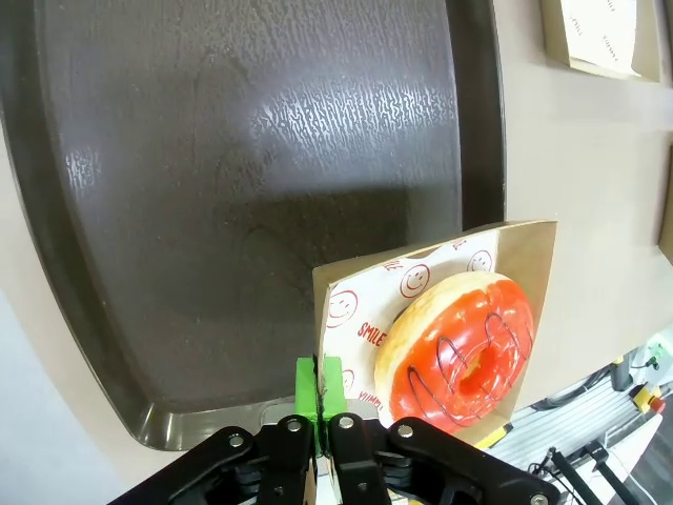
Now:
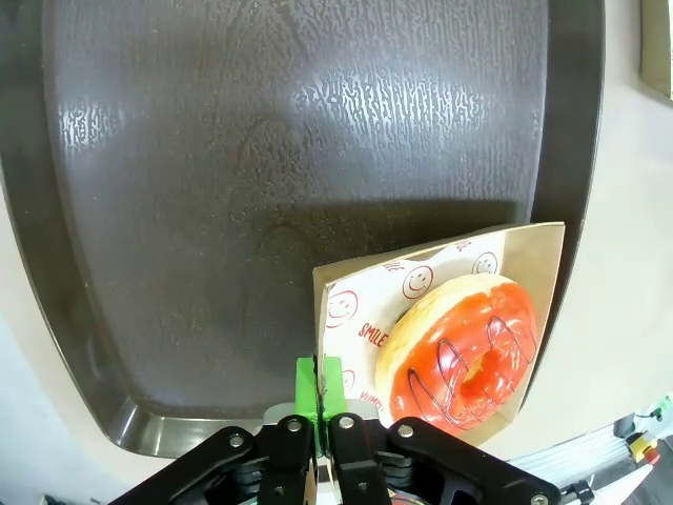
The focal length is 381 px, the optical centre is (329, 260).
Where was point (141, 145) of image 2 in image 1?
[138, 181]
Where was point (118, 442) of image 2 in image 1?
[144, 441]
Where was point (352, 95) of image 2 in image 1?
[296, 118]
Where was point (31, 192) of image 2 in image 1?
[51, 229]
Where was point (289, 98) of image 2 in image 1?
[249, 129]
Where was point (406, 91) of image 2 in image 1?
[337, 108]
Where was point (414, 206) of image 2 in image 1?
[360, 197]
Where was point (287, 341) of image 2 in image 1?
[277, 325]
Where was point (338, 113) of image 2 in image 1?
[287, 134]
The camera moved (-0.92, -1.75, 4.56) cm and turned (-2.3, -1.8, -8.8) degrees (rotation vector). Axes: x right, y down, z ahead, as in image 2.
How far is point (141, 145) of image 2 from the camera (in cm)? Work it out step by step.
In image 1: (138, 181)
Lens distortion: too large to triangulate
Depth by eye ≈ 15.7 cm
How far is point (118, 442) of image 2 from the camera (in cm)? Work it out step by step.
In image 1: (144, 441)
Lens distortion: too large to triangulate
Depth by eye ≈ 21.1 cm
